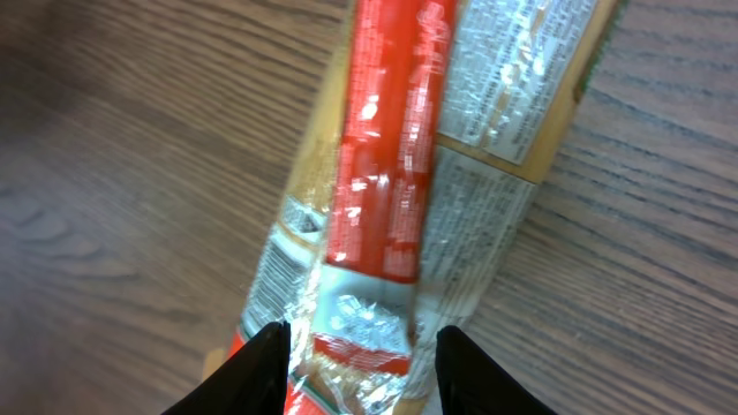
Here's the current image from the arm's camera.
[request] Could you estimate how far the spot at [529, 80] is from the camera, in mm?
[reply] ~104mm
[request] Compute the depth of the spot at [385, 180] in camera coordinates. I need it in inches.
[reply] ~4.3in
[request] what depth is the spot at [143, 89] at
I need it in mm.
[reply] ~200mm
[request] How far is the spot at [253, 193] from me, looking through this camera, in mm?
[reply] ~177mm
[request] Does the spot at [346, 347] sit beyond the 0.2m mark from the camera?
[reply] no
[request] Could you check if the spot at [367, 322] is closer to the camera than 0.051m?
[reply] no
